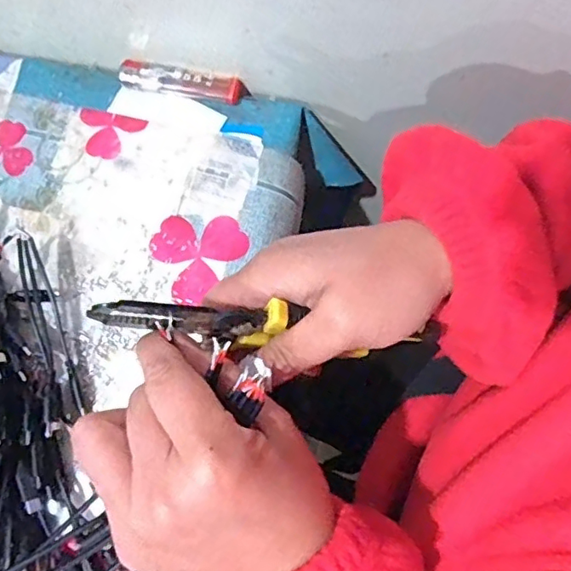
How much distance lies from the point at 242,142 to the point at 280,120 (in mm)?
32

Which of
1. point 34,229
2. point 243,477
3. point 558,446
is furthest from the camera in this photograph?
point 34,229

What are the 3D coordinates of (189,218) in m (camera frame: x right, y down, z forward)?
(-0.065, -0.045, 0.396)

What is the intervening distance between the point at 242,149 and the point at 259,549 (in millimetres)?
274

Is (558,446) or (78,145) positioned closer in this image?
(558,446)

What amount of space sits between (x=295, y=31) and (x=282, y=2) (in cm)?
2.2

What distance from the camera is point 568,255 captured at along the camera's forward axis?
11.03 inches

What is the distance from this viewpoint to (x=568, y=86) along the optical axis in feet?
1.227

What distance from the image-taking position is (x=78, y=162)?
0.405 meters

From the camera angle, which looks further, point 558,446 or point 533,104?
point 533,104

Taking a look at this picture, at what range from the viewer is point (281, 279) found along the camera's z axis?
0.256 meters

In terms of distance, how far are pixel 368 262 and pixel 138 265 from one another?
191mm

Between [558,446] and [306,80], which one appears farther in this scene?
[306,80]

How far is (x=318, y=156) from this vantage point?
0.460 metres

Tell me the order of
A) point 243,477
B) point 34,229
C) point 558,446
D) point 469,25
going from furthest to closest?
1. point 34,229
2. point 469,25
3. point 558,446
4. point 243,477

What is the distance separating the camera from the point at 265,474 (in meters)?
0.211

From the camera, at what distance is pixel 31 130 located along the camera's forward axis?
412mm

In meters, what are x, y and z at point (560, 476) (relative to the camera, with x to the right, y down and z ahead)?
(0.116, 0.081, 0.241)

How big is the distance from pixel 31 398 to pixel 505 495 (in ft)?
0.865

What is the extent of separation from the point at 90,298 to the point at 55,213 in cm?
6.5

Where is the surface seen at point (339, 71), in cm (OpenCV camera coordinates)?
(3.5, -14.1, 39.4)

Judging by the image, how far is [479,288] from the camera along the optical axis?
0.256 meters

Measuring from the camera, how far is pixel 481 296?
258 millimetres
